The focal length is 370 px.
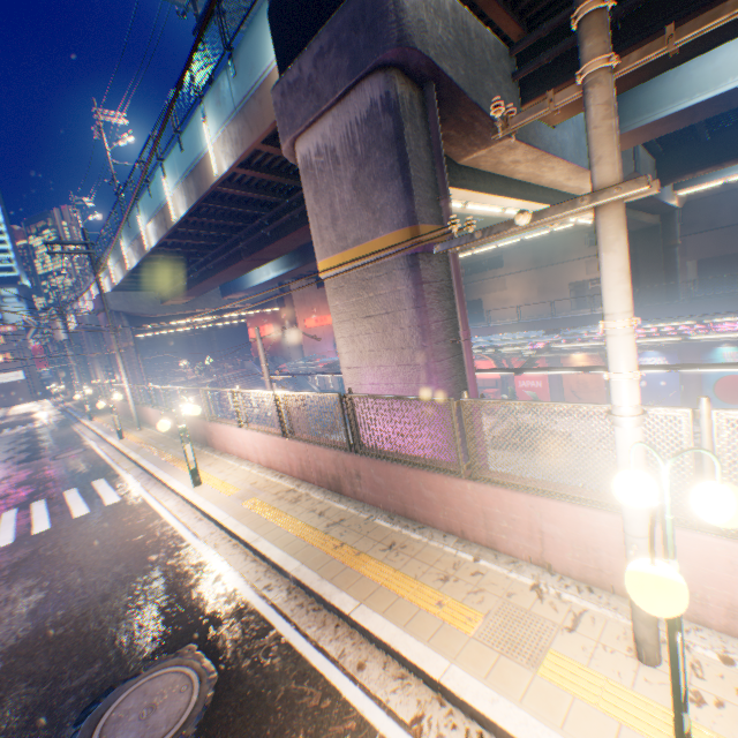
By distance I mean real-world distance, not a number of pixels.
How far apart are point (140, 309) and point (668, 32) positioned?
118 feet

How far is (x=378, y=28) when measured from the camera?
6375 millimetres

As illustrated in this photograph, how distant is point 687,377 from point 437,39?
77.4 ft

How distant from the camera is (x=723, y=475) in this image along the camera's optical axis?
10.6 ft

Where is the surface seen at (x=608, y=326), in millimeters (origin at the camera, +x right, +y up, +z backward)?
(1948, 343, -3004)

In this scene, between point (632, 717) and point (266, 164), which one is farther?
point (266, 164)

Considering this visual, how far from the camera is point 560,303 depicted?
44.6 m

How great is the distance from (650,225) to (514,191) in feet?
72.4

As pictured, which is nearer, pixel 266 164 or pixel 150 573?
pixel 150 573

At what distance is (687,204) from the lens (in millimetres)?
34781

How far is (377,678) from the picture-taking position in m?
3.93

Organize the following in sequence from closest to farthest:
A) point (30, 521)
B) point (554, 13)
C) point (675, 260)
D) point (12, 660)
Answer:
point (12, 660)
point (554, 13)
point (30, 521)
point (675, 260)

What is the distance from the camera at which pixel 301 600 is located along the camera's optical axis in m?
5.26

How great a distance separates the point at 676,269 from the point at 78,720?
37.6 meters

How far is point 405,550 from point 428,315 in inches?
168

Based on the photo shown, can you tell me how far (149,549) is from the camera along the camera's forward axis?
24.4 ft

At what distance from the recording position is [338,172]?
26.0ft

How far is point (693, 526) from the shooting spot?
11.3 ft

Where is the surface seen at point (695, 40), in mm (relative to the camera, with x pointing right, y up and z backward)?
(6624, 6647, -7477)

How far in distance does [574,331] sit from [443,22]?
1576 cm

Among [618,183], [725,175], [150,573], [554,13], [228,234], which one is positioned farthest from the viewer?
[725,175]

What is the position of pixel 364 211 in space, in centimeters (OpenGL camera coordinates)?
(-8, 326, -763)

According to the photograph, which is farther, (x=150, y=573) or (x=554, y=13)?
(x=554, y=13)
